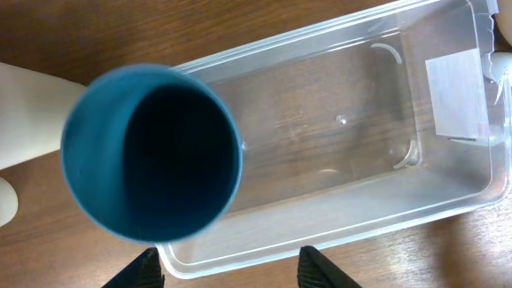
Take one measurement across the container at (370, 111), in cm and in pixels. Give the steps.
True span ≈ 18.6 cm
Opposite edges: (302, 28), (356, 239)
Apparent span = √((356 - 302)² + (239 - 28)²) = 218 px
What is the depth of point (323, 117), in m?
0.337
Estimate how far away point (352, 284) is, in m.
0.068
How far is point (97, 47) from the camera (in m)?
0.327
